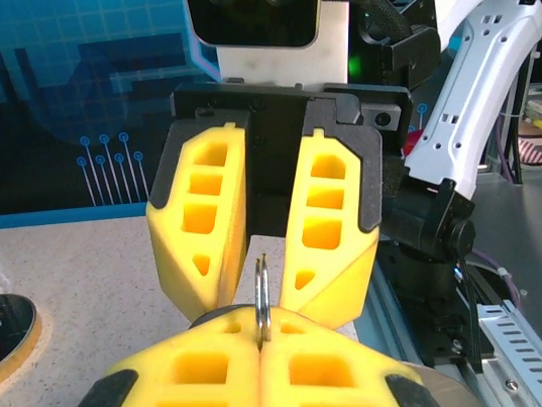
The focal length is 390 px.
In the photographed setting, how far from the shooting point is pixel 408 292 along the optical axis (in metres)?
0.453

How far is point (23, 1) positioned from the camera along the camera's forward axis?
0.589 m

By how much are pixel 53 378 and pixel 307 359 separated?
1.454ft

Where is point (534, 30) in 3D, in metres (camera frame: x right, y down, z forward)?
(0.252, -0.166, 0.377)

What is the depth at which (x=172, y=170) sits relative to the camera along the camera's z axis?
12.2 cm

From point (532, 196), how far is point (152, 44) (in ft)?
2.190

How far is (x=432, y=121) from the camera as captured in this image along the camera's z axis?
396mm

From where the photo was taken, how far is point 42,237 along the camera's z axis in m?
0.665

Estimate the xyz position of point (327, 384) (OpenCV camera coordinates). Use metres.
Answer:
(0.010, 0.034, 0.075)

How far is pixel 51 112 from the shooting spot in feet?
2.224

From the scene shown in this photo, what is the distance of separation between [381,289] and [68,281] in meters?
0.430

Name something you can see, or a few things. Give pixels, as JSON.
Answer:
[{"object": "keyring", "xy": [262, 294]}]

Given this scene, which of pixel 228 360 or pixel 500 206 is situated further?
pixel 500 206

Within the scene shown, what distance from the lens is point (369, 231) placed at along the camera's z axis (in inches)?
4.28

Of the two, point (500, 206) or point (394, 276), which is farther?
point (500, 206)

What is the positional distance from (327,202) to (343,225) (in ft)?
0.039

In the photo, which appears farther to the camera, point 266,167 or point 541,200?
point 541,200

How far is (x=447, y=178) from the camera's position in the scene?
378 millimetres
